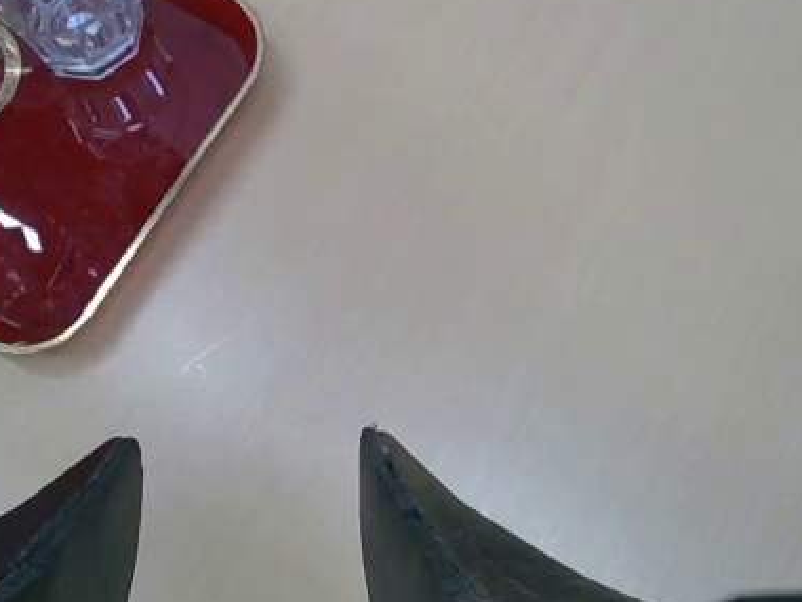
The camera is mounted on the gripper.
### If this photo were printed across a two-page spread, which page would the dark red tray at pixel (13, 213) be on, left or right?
Left

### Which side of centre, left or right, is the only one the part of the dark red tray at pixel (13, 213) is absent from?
Right

